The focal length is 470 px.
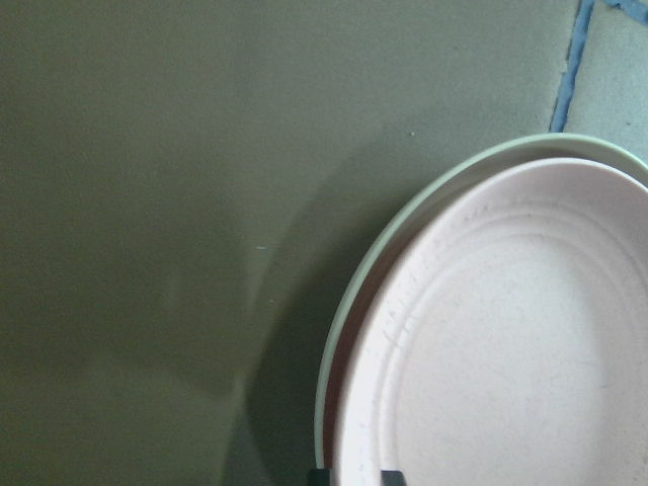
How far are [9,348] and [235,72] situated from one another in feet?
0.421

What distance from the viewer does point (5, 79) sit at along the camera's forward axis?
0.508 ft

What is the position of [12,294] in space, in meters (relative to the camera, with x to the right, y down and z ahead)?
(-0.107, 0.017, 0.162)

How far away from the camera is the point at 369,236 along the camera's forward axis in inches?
8.14

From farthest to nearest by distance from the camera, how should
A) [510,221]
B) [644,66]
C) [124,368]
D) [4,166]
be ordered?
[644,66]
[510,221]
[124,368]
[4,166]

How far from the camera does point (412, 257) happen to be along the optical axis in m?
0.185

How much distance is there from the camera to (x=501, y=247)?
0.206 m

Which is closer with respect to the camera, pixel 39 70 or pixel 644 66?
pixel 39 70

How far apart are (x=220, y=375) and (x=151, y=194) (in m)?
0.076

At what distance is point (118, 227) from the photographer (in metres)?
0.171

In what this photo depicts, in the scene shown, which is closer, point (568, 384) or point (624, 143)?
point (568, 384)

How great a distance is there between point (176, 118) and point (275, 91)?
4.0cm

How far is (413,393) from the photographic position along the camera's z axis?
0.196 m

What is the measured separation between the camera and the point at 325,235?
0.200m

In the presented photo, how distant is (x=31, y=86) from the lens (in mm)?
157

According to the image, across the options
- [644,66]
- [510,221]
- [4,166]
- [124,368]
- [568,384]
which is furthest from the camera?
[644,66]

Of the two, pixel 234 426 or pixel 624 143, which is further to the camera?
pixel 624 143

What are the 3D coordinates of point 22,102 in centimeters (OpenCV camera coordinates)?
(-10.1, -4.8, 15.7)

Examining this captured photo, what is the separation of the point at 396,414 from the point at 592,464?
113 millimetres

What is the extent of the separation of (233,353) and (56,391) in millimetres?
64

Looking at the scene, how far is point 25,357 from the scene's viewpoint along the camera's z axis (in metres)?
0.165

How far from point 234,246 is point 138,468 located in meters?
0.094

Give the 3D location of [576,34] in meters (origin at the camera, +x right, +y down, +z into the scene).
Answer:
(0.127, -0.106, 0.235)
